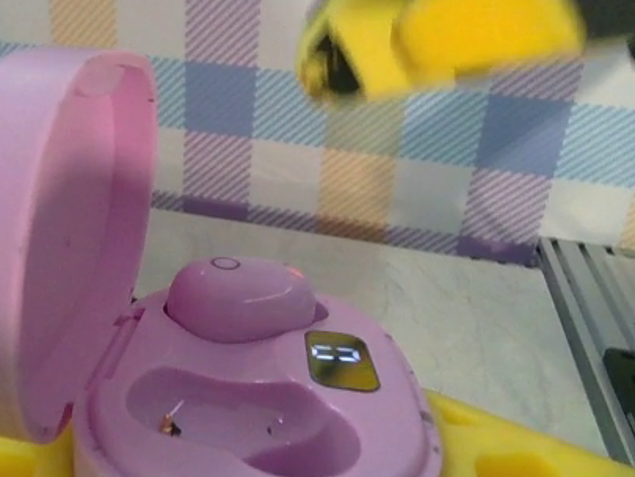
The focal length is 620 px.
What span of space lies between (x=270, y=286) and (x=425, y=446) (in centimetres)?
3.1

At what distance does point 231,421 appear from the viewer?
2.71 inches

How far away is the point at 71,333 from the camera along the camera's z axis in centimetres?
7.0

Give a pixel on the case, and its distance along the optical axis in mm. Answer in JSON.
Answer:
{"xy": [261, 443], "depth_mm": 66}

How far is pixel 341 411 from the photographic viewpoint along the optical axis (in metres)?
0.068

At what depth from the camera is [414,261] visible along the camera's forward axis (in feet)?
2.227

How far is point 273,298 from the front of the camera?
0.279ft

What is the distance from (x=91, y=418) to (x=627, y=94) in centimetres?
72.7

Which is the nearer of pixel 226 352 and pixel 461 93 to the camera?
pixel 226 352

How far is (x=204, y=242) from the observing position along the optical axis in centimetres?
66.4

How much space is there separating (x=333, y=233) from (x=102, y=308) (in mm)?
717

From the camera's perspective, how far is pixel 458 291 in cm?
63.3

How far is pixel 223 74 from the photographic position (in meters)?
0.718

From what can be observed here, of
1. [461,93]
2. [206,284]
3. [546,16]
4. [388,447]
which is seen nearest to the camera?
[388,447]

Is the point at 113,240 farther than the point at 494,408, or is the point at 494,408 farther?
the point at 494,408

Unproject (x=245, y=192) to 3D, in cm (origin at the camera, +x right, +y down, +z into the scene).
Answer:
(-9.3, -6.0, 78.5)

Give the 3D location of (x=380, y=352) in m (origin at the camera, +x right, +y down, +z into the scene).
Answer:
(0.008, 0.015, 0.082)

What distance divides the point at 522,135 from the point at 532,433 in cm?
67.7
